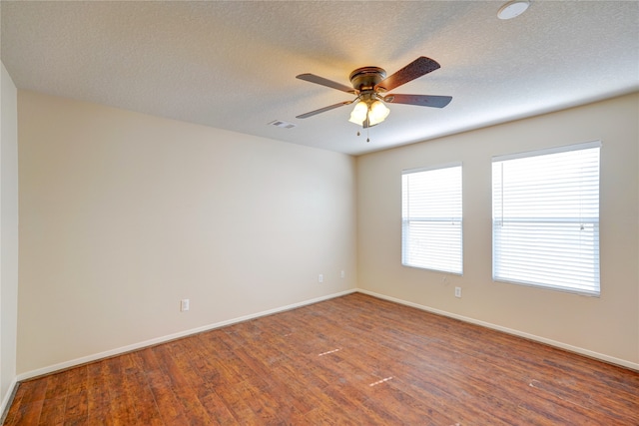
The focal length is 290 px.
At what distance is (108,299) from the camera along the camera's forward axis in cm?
290

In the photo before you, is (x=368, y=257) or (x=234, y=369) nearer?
(x=234, y=369)

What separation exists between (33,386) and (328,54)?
350cm

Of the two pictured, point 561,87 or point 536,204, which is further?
point 536,204

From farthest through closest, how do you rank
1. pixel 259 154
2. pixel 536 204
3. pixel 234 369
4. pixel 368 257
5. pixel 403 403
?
1. pixel 368 257
2. pixel 259 154
3. pixel 536 204
4. pixel 234 369
5. pixel 403 403

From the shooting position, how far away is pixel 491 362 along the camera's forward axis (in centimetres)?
273

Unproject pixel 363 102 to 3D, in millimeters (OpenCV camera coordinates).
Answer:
(329, -821, 2154)

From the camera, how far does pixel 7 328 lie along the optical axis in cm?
224

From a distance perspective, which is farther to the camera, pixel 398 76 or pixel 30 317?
pixel 30 317

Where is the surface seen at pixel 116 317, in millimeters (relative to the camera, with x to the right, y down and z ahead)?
(-2057, 1062, 2943)

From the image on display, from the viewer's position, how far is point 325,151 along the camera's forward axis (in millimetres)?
4852

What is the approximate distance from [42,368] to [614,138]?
5.61 meters

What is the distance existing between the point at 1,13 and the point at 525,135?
4383 mm

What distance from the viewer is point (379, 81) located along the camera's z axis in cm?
212

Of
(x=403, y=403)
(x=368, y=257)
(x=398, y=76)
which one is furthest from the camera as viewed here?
(x=368, y=257)

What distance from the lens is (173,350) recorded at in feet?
9.92

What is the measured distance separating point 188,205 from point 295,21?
248 centimetres

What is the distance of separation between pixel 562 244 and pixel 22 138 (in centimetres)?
519

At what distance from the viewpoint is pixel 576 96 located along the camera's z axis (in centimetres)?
268

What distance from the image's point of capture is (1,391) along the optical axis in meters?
2.08

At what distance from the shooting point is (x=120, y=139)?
118 inches

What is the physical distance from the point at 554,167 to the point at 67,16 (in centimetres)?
419

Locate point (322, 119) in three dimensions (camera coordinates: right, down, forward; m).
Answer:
(0.04, -1.06, 3.29)
